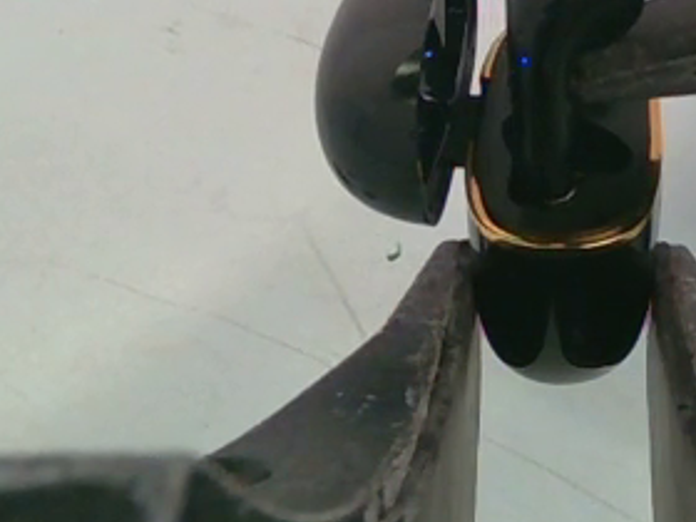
How far off is the spot at pixel [682, 364] from the spot at pixel [341, 418], in centimetres? 3.2
Which has more distance from the camera: the spot at pixel [287, 110] or the spot at pixel [548, 88]? spot at pixel [287, 110]
I'd like the distance from the camera to the spot at pixel [341, 418]. In centimetres, please. 9.0
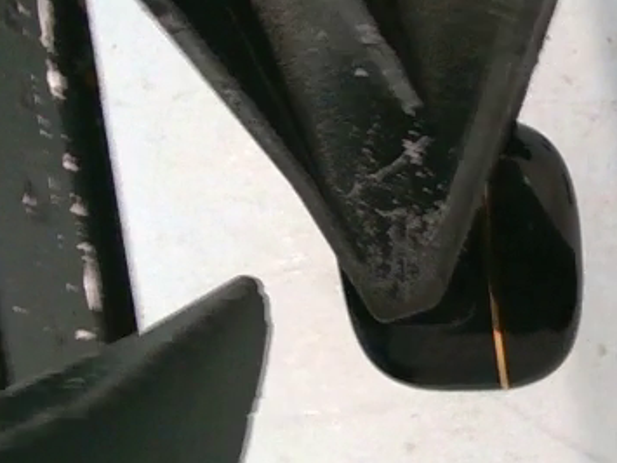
How far off is the spot at pixel [391, 265] from the spot at pixel [181, 124], in centimetres? 18.6
Which has more distance from the camera: the spot at pixel [391, 359] or the spot at pixel [226, 194]? spot at pixel [226, 194]
I'd like the distance from the camera to the spot at pixel [391, 265]. In centimetres, please. 11.9
